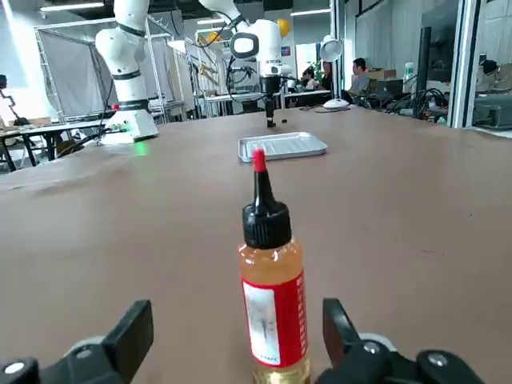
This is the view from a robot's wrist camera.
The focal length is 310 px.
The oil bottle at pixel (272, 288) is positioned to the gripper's right.
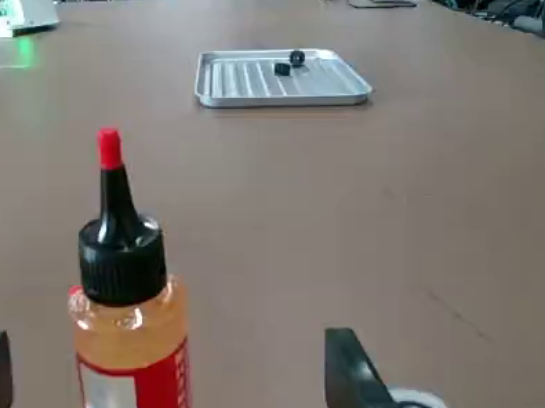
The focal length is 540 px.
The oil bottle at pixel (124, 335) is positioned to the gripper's left.
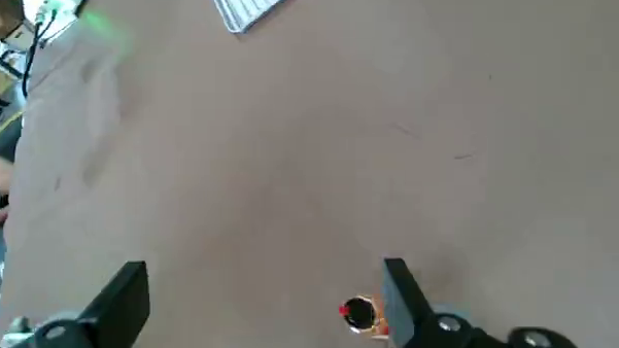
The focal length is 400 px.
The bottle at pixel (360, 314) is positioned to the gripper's right.
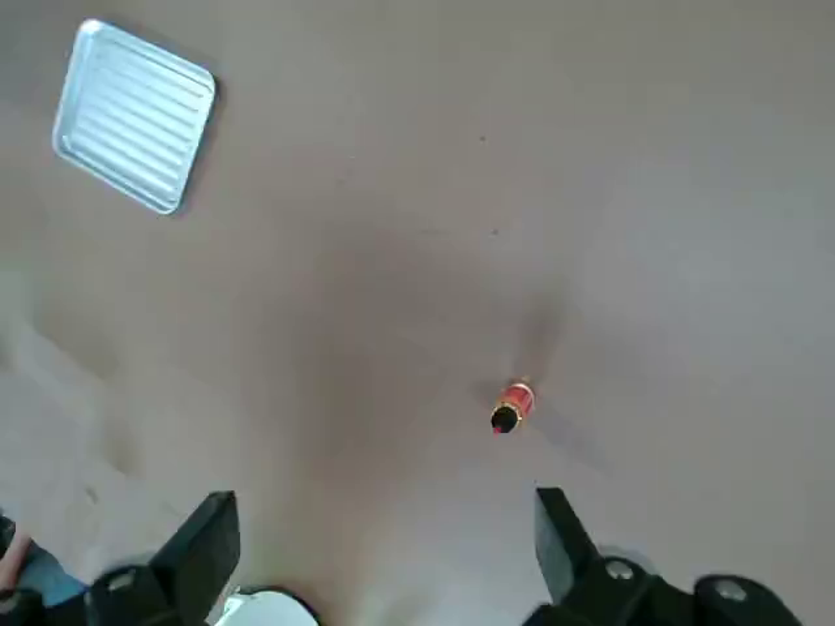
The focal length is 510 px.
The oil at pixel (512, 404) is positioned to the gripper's right.
